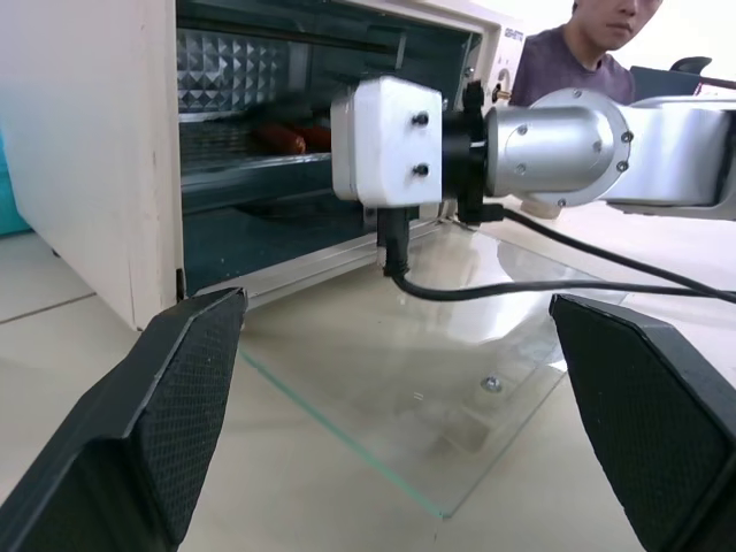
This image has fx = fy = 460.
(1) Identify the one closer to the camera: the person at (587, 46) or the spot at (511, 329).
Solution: spot at (511, 329)
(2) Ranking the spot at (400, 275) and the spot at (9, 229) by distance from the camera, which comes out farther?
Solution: spot at (9, 229)
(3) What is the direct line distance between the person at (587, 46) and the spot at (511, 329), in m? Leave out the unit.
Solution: 0.897
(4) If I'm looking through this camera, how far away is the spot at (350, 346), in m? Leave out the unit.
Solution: 0.278
